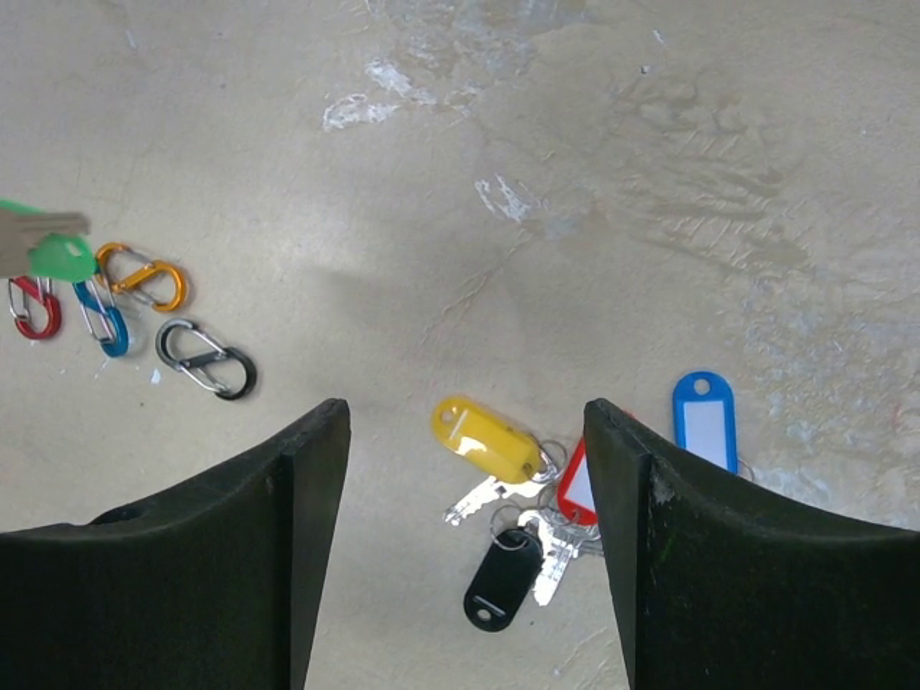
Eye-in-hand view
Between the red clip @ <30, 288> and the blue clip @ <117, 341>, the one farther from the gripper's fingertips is the red clip.
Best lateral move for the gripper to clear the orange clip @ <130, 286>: right.
